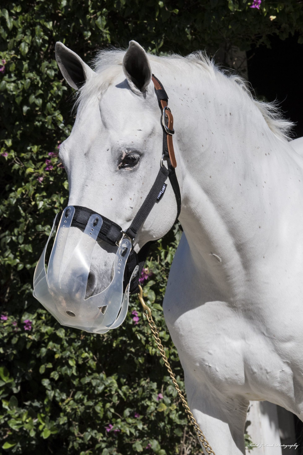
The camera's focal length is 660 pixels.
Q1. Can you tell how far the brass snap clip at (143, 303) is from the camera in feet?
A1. It's roughly 5.0 feet from the lens.

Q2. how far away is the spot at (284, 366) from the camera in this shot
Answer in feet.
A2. Its depth is about 5.0 feet.

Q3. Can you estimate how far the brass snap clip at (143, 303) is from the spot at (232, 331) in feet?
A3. Roughly 0.8 feet.

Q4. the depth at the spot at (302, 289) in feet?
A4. 5.0 feet, roughly.

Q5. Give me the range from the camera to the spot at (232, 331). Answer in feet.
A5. 5.2 feet, roughly.

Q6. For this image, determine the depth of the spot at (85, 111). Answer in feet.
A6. Roughly 4.6 feet.

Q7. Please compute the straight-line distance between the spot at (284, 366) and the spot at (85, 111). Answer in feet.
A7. Roughly 2.4 feet in a straight line.

